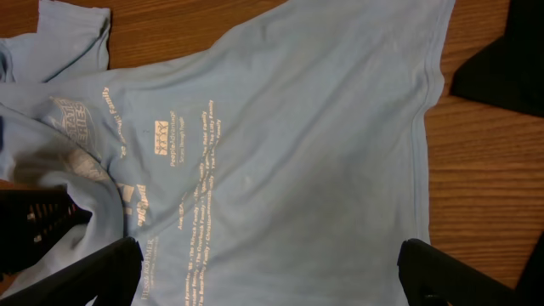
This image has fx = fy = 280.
offset to the black garment near 499,77, gripper frame (inches; use signs: + is left and down and forward) ... [-8.8, -1.0, 8.0]
